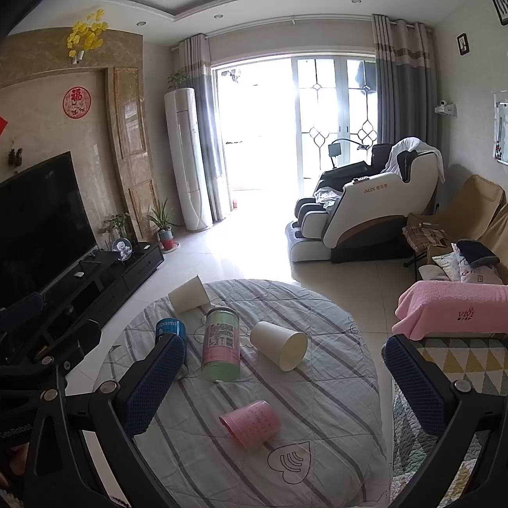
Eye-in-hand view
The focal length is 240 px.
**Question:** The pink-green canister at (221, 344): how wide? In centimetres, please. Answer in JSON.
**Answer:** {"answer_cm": 6.5}

